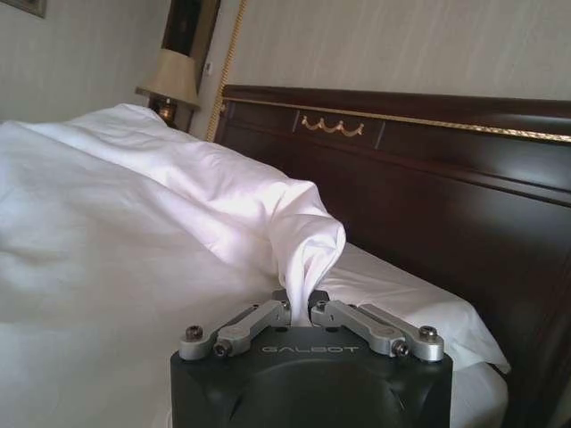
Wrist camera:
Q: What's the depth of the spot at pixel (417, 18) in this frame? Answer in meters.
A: 1.253 m.
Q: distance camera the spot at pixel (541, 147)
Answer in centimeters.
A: 80.7 cm.
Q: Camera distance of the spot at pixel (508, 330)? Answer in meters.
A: 0.801 m.
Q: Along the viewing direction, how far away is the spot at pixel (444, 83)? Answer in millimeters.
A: 1147 mm.
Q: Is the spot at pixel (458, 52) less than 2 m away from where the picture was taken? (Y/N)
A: Y.
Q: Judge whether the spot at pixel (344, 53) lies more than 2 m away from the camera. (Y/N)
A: N.
